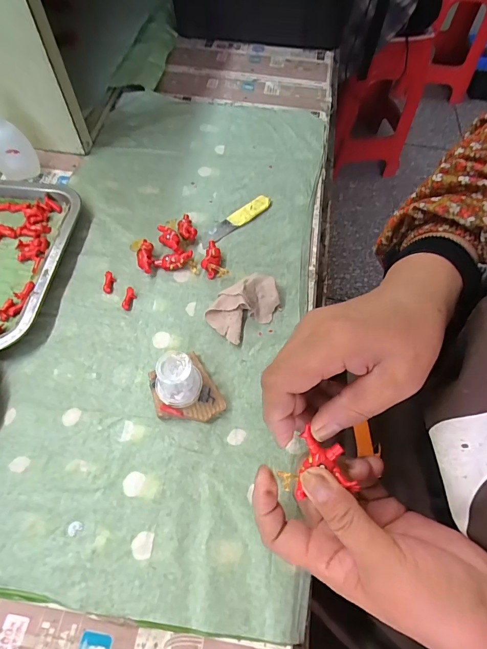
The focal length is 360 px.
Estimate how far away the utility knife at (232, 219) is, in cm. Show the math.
Opposite edges: (201, 242), (270, 199)
Physical size parallel to the image plane ~ 9.3 cm
Apparent size = sqrt((270 - 201)**2 + (242 - 199)**2) = 81 px
Distance = focal length * physical size / apparent size = 360 * 9.3 / 81 = 41.3 cm
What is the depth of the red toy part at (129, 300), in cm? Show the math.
Opposite edges: (133, 288), (125, 310)
Physical size parallel to the image plane ~ 2.4 cm
Apparent size = sqrt((133 - 125)**2 + (310 - 288)**2) = 23 px
Distance = focal length * physical size / apparent size = 360 * 2.4 / 23 = 37.6 cm
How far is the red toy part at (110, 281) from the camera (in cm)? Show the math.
Opposite edges: (111, 271), (107, 294)
Physical size parallel to the image plane ~ 2.3 cm
Apparent size = sqrt((111 - 107)**2 + (294 - 271)**2) = 23 px
Distance = focal length * physical size / apparent size = 360 * 2.3 / 23 = 36.0 cm
